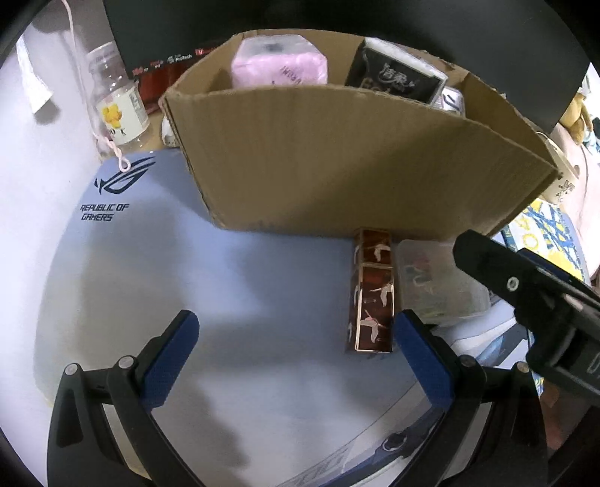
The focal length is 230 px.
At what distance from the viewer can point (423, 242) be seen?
0.131 m

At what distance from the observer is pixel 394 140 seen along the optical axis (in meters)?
0.077

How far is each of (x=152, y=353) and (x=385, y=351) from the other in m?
0.105

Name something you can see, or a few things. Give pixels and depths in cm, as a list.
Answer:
- blue desk mat [157,262]: 14.6 cm
- brown crane-print box [373,292]: 11.7 cm
- cardboard box [356,157]: 8.8 cm

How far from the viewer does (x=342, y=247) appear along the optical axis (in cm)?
15.4

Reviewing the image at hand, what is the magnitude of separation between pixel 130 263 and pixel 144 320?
48 millimetres

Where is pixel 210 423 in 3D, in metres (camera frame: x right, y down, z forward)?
(-0.049, 0.104, 0.098)

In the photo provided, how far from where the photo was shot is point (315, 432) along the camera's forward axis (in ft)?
0.321

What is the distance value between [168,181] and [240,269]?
0.386 feet

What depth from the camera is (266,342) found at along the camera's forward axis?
124 millimetres

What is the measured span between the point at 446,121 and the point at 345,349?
0.125 metres

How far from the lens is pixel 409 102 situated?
6.0cm

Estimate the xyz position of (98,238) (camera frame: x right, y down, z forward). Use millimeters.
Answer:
(-184, -6, 156)

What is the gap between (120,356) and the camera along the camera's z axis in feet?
0.365

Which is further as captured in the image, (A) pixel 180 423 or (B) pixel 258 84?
(A) pixel 180 423

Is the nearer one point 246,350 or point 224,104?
point 224,104

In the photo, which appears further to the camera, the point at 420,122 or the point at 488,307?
the point at 488,307

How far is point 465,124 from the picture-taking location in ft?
0.201
